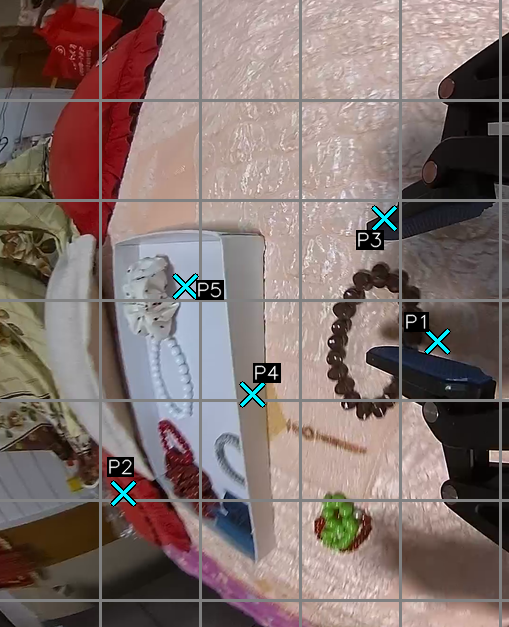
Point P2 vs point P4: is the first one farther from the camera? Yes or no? yes
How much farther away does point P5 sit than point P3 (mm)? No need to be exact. about 156 millimetres
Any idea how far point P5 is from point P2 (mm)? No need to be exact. about 495 millimetres
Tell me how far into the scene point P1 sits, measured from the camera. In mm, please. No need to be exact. about 113 millimetres
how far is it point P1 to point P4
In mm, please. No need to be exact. about 121 millimetres
